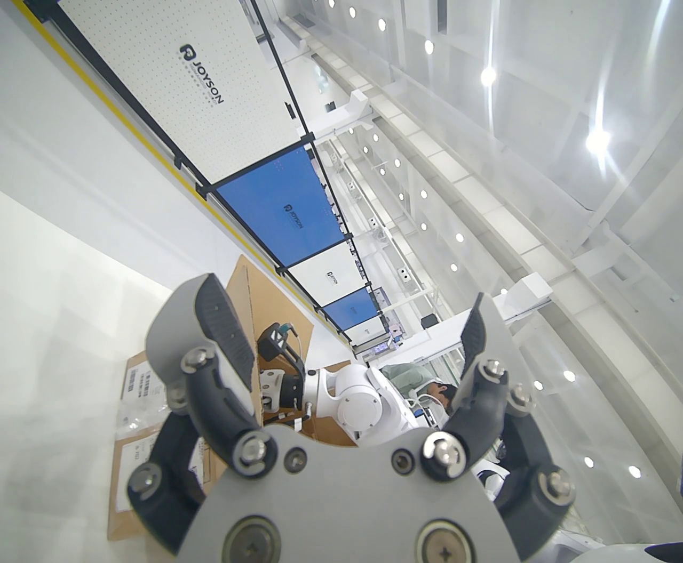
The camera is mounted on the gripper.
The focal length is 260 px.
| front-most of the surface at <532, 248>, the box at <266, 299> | The box at <266, 299> |
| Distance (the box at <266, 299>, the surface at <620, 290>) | 19 feet |
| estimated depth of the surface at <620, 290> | 13 feet |
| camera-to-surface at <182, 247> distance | 6 feet |
